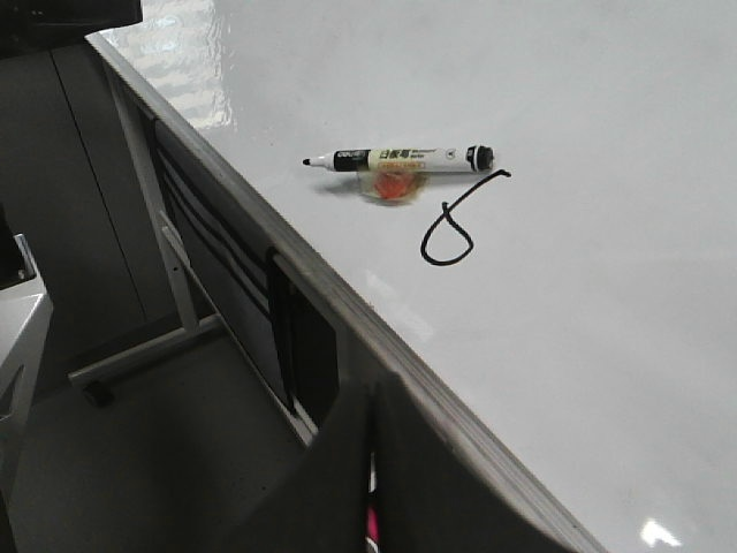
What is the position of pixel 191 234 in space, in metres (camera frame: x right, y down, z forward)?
(-0.272, -0.045, 0.848)

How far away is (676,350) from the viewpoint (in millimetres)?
265

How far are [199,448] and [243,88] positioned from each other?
36.89 inches

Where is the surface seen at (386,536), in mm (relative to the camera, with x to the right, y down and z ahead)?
(2, 41, 85)

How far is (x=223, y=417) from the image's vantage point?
128.9 cm

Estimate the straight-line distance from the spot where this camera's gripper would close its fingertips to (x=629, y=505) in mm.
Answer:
197

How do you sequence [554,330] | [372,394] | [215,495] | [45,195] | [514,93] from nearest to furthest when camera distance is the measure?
[372,394]
[554,330]
[514,93]
[45,195]
[215,495]

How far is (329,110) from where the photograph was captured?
446 millimetres

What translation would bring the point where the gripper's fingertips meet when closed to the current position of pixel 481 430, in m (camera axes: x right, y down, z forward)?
(0.057, 0.056, 0.182)

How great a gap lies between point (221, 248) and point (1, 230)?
0.26 m

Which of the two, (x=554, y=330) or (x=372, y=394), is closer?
(x=372, y=394)

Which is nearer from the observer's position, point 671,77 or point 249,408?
point 671,77

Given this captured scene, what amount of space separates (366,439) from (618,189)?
0.26 metres

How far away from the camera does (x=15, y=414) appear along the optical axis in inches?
20.68

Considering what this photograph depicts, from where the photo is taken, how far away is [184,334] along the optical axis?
139.3 centimetres

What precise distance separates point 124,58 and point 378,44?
416 millimetres

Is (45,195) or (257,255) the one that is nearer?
(257,255)

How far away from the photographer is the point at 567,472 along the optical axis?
0.28m

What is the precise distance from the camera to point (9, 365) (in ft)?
1.66

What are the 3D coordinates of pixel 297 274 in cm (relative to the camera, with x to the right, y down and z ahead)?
(-5.6, 0.8, 41.4)

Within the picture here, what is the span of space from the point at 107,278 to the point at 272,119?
89.7 centimetres

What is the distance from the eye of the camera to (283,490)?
7.2 centimetres

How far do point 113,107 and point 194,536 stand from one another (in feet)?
2.67

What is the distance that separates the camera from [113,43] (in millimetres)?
740

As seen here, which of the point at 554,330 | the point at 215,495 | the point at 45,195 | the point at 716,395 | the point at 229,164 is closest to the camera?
the point at 716,395

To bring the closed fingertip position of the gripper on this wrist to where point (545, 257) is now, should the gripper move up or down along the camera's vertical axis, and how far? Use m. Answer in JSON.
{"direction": "up", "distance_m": 0.036}

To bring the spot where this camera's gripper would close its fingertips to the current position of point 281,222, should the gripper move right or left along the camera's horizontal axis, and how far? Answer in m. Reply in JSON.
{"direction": "left", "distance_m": 0.071}
